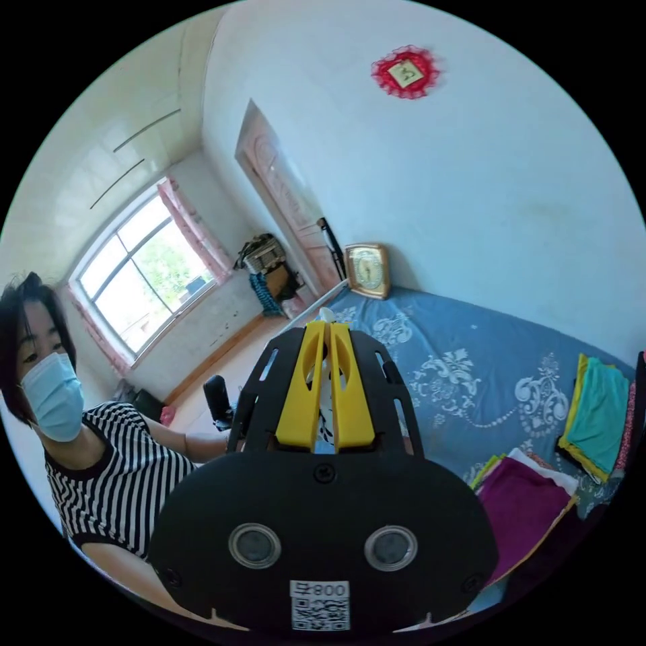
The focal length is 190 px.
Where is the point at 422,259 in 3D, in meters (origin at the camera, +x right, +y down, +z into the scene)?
(0.556, -0.386, 0.945)

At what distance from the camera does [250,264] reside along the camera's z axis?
246.0 cm

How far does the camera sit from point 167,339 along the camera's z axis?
9.214 feet

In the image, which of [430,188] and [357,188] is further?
[357,188]

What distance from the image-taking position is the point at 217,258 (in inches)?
111.68

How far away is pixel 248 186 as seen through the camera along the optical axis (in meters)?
1.957

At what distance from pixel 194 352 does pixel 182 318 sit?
0.706 meters

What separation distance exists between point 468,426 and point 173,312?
14.243 ft

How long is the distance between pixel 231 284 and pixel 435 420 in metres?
3.533

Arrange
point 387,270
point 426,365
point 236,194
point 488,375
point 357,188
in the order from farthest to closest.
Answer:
point 236,194
point 387,270
point 357,188
point 426,365
point 488,375

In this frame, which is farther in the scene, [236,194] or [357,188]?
[236,194]

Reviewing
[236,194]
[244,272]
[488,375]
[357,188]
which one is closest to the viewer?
[488,375]

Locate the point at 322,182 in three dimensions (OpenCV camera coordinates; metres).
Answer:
(-0.017, -1.015, 1.088)

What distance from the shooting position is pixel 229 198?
2680mm

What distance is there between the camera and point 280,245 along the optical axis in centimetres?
251.7

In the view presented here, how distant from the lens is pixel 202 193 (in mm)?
2393

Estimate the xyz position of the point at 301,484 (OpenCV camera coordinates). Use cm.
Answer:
(-0.7, 4.4, 4.1)

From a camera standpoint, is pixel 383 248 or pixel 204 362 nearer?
pixel 383 248

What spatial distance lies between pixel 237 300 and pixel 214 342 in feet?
3.162

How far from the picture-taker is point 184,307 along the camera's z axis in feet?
9.907

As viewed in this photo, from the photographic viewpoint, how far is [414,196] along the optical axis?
2.345ft

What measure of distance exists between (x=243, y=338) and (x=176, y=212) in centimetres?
269.4

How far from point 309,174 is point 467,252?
1.173 m
